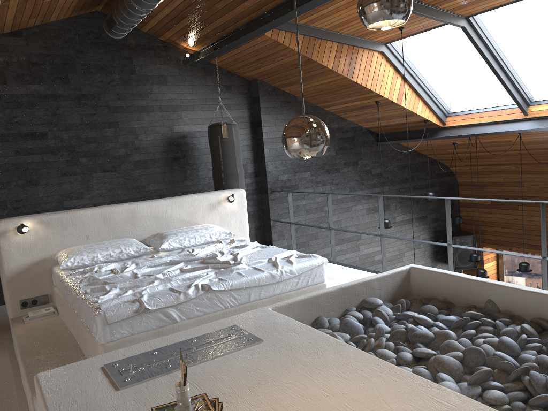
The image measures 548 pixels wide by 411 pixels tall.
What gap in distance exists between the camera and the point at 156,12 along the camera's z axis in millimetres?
5729

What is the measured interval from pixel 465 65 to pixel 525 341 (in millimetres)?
4895

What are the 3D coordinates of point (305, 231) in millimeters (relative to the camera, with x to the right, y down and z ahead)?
(524, 443, 7810)

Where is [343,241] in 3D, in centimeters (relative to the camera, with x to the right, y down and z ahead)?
(121, 65, 825)

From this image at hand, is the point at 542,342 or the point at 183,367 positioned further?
the point at 542,342

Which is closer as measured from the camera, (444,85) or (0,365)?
(0,365)

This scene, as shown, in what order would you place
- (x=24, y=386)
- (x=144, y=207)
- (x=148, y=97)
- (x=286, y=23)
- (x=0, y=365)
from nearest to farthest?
1. (x=24, y=386)
2. (x=0, y=365)
3. (x=144, y=207)
4. (x=286, y=23)
5. (x=148, y=97)

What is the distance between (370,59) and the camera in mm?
6554

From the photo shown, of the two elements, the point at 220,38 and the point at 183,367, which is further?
the point at 220,38

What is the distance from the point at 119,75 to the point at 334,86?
2949mm

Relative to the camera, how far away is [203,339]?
2447 mm

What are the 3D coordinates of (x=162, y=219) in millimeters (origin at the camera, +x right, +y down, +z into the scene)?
(-1196, 163, 5113)

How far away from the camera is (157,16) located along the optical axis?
19.2ft

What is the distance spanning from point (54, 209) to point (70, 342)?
2.72 m

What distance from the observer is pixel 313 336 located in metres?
2.37

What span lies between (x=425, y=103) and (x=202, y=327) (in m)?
5.73

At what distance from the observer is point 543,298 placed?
2.70 m

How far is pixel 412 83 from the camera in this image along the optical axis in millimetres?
6982

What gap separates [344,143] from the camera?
322 inches

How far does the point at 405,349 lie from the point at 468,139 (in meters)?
6.08

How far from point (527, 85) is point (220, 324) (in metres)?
5.47

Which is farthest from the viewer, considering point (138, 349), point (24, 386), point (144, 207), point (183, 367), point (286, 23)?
point (286, 23)

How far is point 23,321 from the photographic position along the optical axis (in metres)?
4.25
